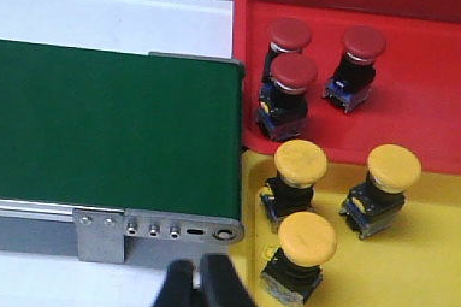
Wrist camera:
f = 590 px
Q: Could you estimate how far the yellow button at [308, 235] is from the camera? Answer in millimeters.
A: about 383 millimeters
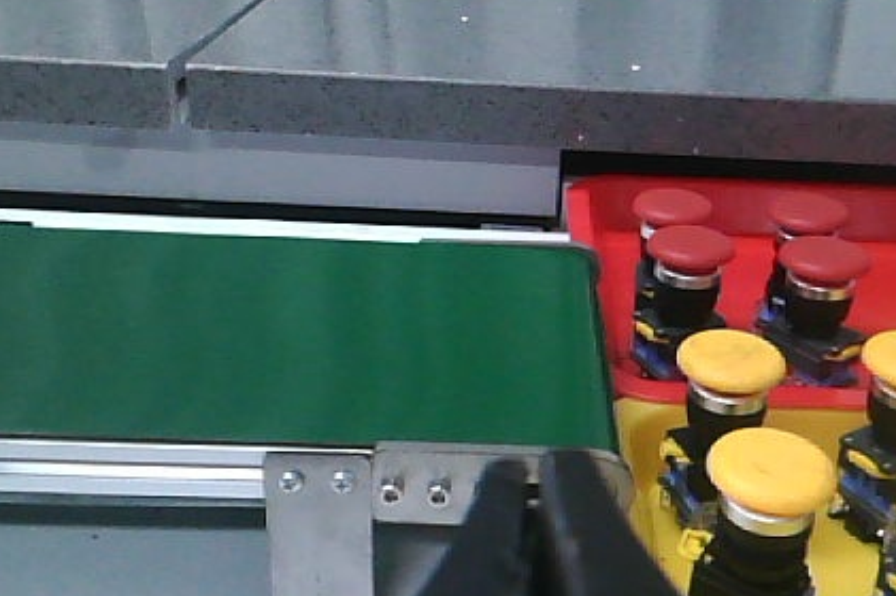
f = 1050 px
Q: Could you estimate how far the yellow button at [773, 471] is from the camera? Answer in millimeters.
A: about 312 millimeters
